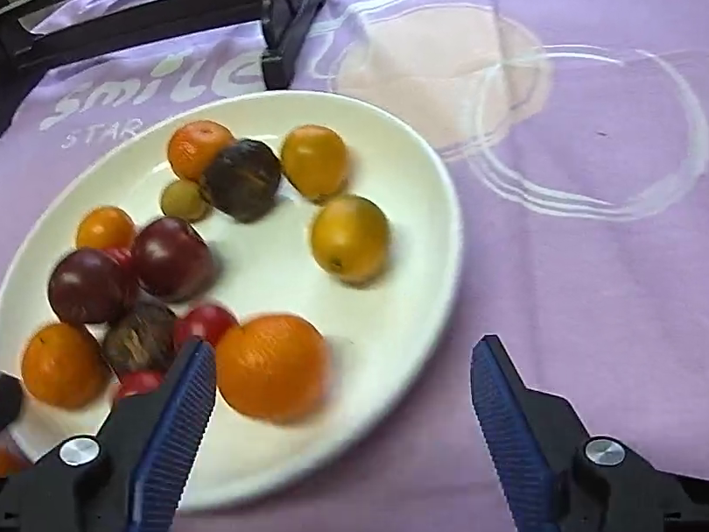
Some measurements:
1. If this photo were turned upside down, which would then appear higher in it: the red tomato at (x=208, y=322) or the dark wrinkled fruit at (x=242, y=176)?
the red tomato
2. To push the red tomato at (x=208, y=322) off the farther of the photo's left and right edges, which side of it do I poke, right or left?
left
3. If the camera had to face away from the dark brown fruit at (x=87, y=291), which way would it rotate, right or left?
right
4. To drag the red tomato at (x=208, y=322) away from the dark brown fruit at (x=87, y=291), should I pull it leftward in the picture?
no
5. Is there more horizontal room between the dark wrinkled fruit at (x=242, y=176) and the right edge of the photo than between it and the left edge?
yes
